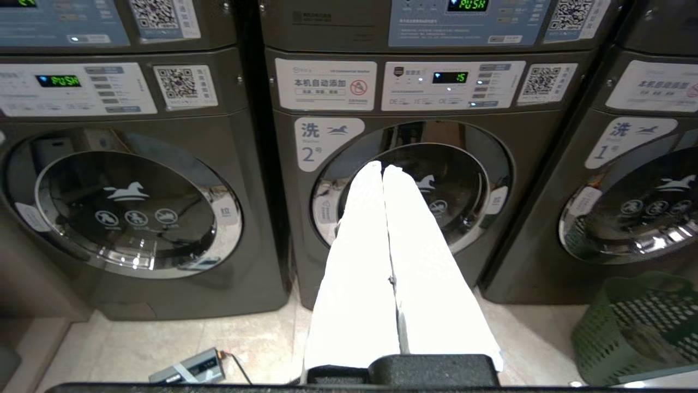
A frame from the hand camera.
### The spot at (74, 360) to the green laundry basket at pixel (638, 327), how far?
194.9 centimetres

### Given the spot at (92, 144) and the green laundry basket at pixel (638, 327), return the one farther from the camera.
The green laundry basket at pixel (638, 327)

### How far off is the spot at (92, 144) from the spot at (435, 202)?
81.8 centimetres

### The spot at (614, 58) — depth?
72.6 centimetres

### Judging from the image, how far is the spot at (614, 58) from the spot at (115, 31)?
94.1 centimetres

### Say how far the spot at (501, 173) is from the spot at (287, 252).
70.3 centimetres

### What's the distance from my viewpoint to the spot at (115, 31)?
59.6 centimetres

